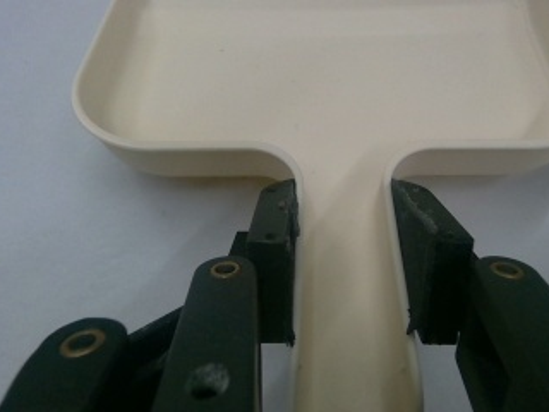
Input: What's the camera's distance to the point at <115, 119> in inches? A rough figure will do. Don't use digits.
Output: Five inches.
Input: I'd like to know the distance between the point at <489, 110> and the point at <115, 119>. [inches] A rough figure will do. Don't use digits.
Output: Five inches.
Input: is the camera less than 10 inches away from the point at <493, 84>
Output: Yes.
